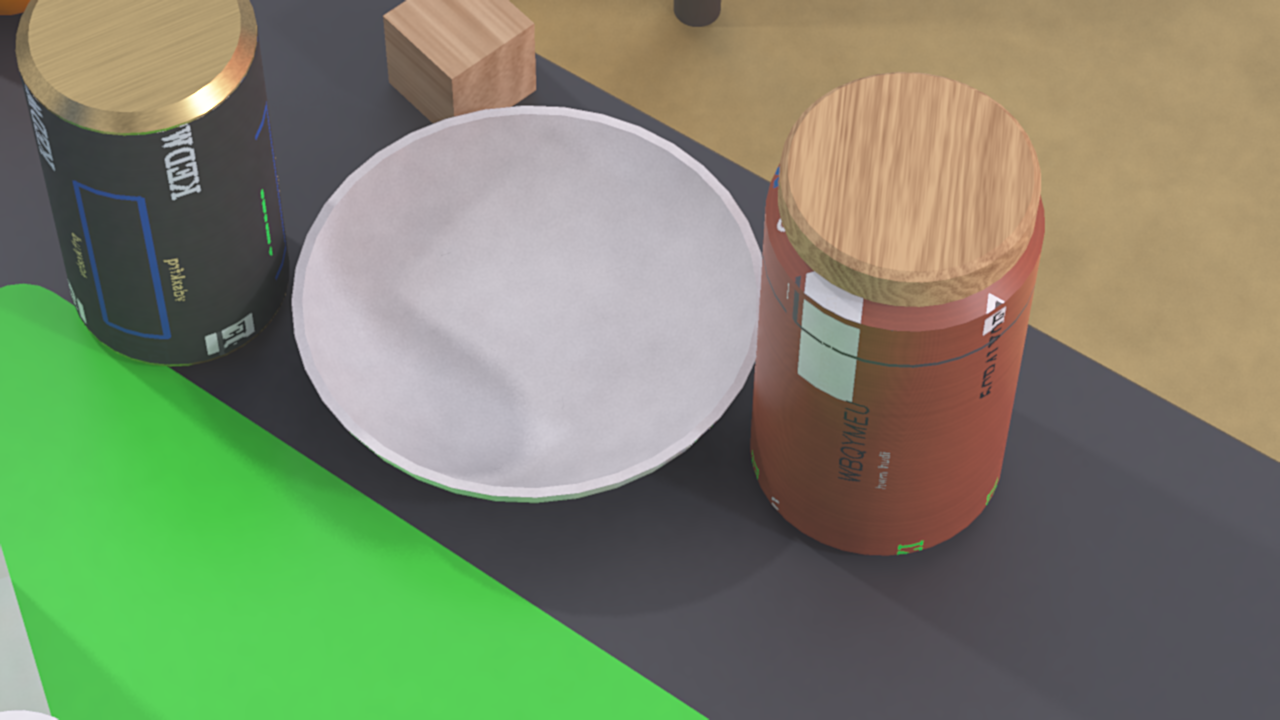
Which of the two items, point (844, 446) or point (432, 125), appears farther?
point (432, 125)

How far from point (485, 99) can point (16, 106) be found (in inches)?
5.86

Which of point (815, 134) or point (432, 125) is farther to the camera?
point (432, 125)

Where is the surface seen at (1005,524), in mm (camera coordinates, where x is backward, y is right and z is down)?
(-982, 106, 48)

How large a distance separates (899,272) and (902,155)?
0.121 ft

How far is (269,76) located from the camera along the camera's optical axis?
1.071 meters

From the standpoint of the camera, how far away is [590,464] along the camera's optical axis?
98.2 centimetres

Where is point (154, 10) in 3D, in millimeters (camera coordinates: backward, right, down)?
(-928, -133, -96)

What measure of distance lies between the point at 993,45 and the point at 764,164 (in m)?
0.161

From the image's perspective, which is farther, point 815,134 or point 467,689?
point 467,689

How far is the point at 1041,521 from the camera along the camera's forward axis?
98.2 cm

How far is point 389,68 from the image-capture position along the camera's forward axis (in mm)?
1063

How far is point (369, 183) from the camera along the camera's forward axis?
3.311ft

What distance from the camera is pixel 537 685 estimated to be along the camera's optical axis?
95.1cm

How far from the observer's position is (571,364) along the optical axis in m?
1.007

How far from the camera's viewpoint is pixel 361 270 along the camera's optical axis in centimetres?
100.9

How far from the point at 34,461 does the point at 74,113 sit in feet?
0.418
